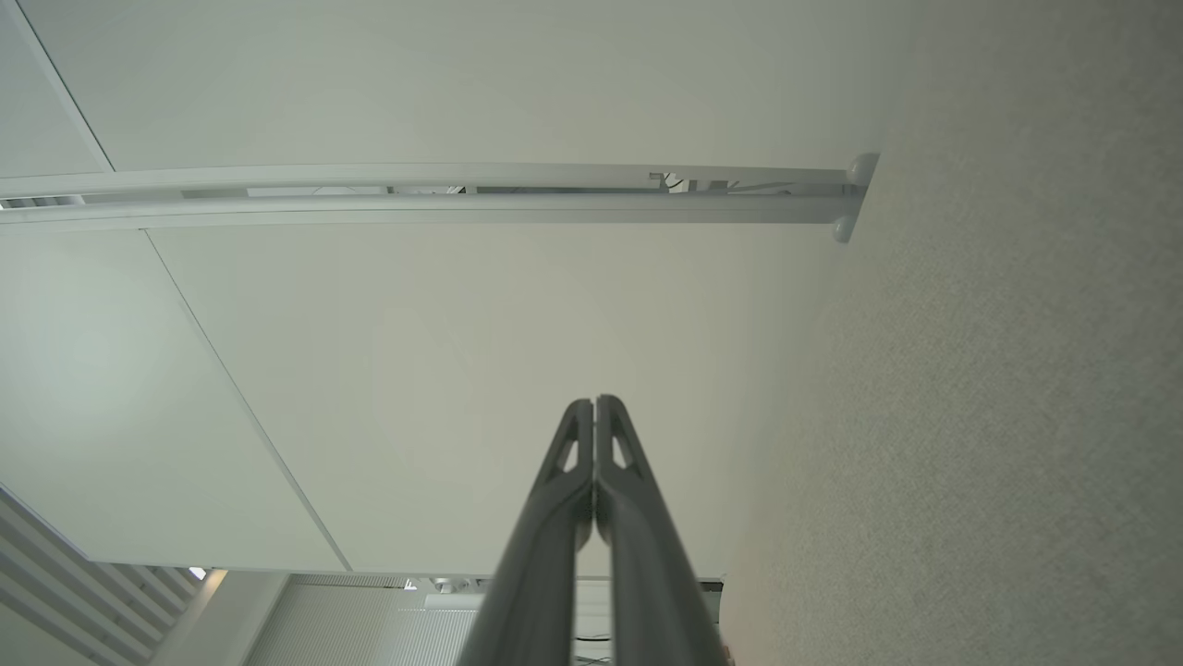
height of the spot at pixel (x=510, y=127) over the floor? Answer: ~33.0 centimeters.
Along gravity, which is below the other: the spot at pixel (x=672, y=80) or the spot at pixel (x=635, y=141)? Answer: The spot at pixel (x=672, y=80).
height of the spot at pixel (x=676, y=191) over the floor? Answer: ~11.4 centimeters.
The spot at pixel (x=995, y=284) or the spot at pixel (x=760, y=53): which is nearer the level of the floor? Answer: The spot at pixel (x=995, y=284).
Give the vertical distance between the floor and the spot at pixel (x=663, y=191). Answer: ~13.3 centimeters.
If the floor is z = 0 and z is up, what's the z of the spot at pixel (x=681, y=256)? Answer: ~9.8 centimeters.
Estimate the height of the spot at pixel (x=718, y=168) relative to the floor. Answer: ~6.4 centimeters.
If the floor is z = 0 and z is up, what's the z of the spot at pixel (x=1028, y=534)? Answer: ~0.0 centimeters.
